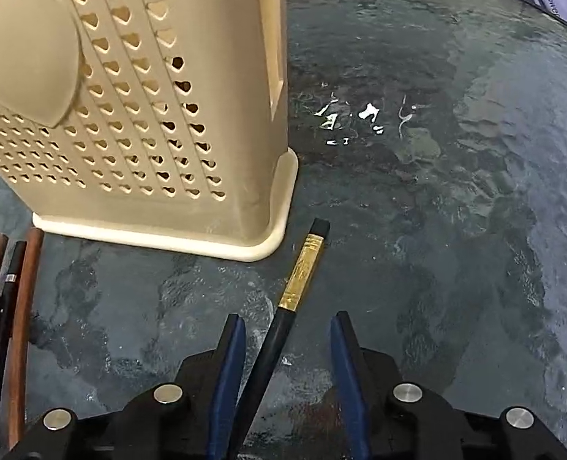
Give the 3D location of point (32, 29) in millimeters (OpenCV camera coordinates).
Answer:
(-61, -48, 66)

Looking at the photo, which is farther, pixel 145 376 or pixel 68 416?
pixel 145 376

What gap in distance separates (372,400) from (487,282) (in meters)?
0.09

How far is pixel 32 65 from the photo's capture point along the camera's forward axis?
2.98 inches

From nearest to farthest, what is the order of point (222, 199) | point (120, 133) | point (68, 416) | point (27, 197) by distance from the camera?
point (68, 416) → point (120, 133) → point (222, 199) → point (27, 197)

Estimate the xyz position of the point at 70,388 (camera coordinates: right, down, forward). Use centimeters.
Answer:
(-8.4, 6.3, 12.2)

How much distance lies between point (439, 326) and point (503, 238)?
5.4 cm

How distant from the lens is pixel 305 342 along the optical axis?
13.0cm

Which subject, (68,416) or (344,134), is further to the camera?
(344,134)

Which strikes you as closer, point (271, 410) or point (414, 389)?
point (414, 389)

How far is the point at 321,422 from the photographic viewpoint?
0.11 metres

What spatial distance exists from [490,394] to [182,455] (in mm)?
108

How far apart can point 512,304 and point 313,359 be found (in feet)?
0.27

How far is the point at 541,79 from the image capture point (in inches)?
8.53

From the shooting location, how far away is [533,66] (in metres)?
0.23

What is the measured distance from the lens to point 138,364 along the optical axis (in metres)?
0.13

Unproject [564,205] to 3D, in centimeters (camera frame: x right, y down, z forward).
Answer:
(14.4, -1.2, 15.3)

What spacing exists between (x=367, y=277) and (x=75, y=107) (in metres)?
0.12

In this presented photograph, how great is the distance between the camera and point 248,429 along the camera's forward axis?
0.372ft

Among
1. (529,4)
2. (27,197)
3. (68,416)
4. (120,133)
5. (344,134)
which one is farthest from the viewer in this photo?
(529,4)

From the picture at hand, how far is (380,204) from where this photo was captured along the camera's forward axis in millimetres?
161

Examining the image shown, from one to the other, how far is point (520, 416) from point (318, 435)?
2.73 inches

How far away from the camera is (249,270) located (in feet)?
0.48
